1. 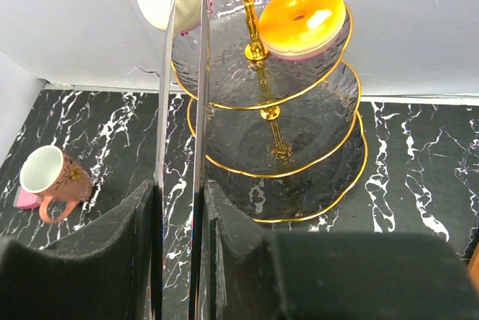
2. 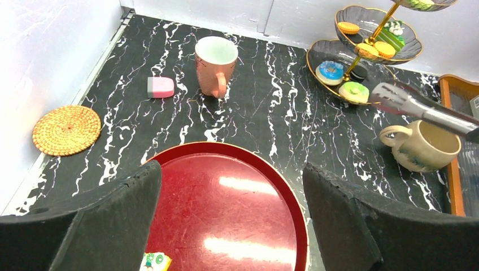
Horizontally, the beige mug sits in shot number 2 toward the right.
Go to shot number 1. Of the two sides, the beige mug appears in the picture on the left.
